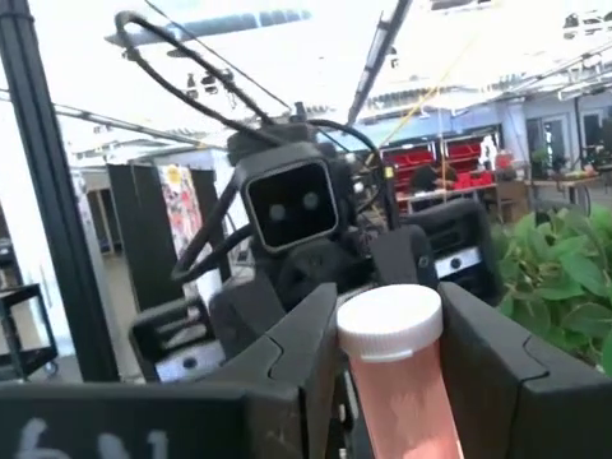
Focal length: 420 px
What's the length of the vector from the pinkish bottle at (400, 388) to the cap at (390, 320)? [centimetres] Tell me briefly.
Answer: Close to 1.5cm.
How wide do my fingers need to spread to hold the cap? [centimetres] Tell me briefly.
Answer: Approximately 2.3cm.
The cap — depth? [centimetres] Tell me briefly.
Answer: Roughly 9.0cm.
